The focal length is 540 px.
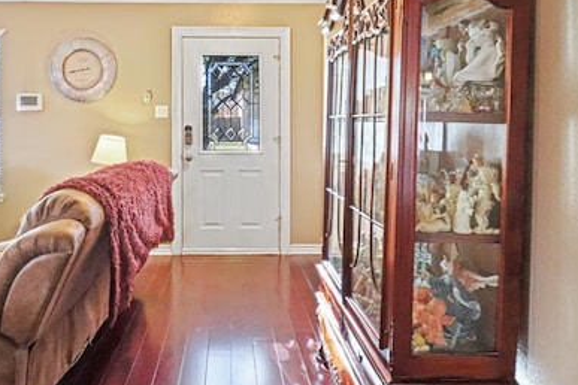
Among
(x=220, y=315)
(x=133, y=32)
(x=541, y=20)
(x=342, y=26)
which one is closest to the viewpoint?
(x=541, y=20)

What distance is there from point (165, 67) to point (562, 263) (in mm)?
3956

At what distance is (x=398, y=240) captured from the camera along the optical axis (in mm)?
1641

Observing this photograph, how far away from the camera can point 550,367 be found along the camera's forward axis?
5.32 ft

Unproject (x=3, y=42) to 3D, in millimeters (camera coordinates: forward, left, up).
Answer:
(4575, 2598, 1360)

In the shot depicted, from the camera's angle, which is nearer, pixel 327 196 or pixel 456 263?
pixel 456 263

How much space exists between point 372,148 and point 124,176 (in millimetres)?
1337

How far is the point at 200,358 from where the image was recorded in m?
2.89

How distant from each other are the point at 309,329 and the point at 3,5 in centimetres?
387

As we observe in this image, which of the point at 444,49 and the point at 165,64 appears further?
the point at 165,64

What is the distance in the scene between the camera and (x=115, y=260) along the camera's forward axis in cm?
230

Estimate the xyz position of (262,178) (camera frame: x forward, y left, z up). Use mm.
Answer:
(5022, 259, 136)

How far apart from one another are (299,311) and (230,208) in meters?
1.62

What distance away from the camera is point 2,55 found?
4.58 metres

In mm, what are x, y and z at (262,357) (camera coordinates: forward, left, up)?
(2933, 151, -863)

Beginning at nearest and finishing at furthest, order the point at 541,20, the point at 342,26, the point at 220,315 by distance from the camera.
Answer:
the point at 541,20, the point at 342,26, the point at 220,315

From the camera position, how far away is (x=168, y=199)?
3.51 m

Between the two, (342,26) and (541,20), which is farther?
(342,26)

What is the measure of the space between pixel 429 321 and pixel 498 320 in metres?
0.19

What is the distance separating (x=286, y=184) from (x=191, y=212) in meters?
0.91

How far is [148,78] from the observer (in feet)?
15.7

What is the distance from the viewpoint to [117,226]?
7.53 ft

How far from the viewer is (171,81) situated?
15.7ft
